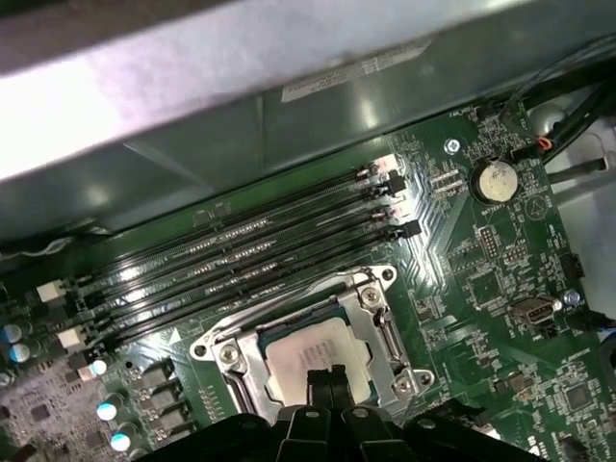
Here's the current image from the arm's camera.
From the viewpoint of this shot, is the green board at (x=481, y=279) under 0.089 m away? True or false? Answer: false
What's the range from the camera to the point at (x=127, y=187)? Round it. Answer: Judging by eye, the point at (x=127, y=187) is 0.11 m from the camera.
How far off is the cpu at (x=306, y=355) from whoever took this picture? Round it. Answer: The z-distance from the camera to the cpu at (x=306, y=355) is 0.17 m.
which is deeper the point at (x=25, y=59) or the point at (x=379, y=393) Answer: For the point at (x=25, y=59) versus the point at (x=379, y=393), the deeper object is the point at (x=379, y=393).
